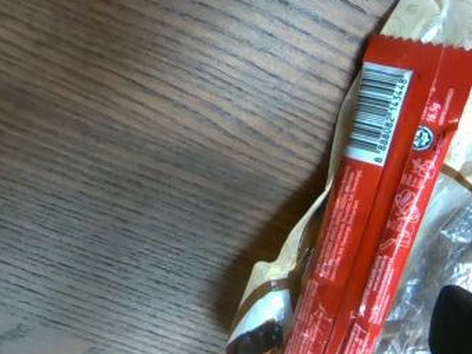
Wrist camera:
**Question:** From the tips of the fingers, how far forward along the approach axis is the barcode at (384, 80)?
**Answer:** Close to 7.3cm.

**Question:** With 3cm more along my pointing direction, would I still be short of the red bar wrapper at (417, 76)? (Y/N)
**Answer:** Y

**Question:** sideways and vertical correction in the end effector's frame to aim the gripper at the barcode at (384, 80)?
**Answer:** To center the barcode at (384, 80) on the tool axis, the gripper moves 6.6cm to the right and 2.8cm up.

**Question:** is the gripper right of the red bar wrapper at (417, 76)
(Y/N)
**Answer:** N

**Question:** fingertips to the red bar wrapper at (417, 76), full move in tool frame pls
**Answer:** Move the gripper 7.5cm to the right, 3.1cm up and 6.9cm forward.

